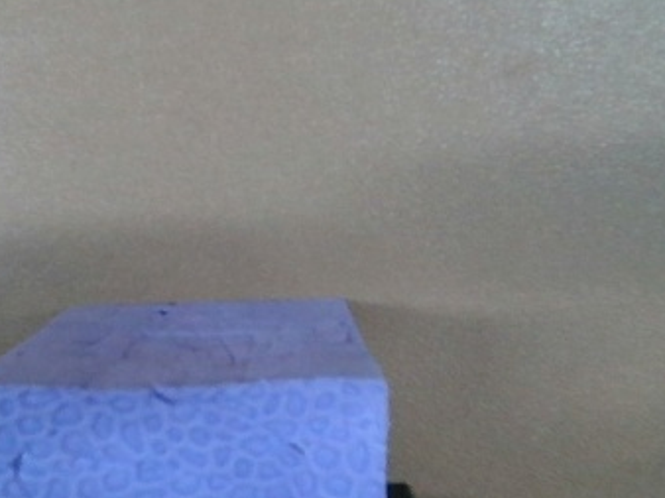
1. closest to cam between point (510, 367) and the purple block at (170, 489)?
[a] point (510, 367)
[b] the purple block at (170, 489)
b
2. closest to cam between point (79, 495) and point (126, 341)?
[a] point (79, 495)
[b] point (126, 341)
a
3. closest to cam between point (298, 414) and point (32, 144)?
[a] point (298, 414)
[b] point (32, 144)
a
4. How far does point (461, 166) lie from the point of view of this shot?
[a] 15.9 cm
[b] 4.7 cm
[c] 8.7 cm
a
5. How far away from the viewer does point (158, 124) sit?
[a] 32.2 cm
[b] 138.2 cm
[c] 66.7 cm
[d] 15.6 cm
d
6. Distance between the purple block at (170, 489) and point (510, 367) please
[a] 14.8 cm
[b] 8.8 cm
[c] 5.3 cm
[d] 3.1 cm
b
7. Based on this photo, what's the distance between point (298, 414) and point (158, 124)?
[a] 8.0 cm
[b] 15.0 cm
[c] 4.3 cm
a
